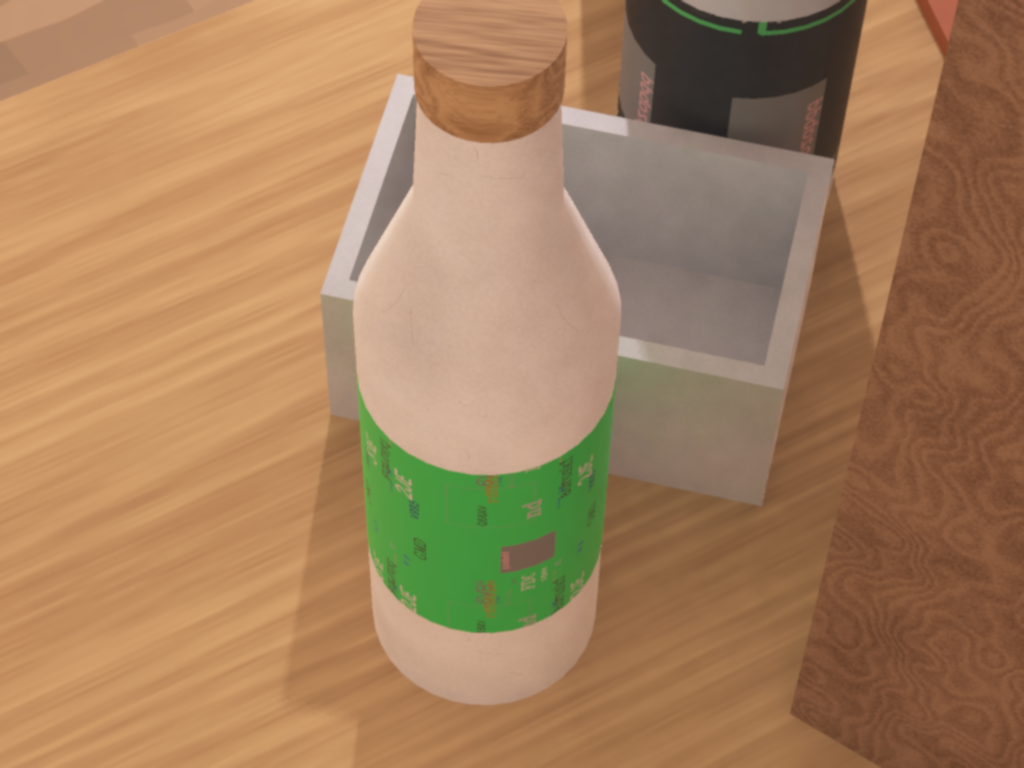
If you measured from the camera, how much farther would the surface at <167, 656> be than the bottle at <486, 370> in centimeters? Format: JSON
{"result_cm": 12.9}
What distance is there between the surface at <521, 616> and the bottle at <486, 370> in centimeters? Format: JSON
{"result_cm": 10.5}
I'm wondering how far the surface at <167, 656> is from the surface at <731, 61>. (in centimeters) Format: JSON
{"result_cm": 21.8}
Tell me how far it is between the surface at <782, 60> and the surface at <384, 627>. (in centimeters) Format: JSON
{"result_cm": 18.4}
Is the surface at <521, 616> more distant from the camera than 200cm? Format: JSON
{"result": false}
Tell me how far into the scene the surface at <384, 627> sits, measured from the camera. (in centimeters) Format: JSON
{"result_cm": 65.9}
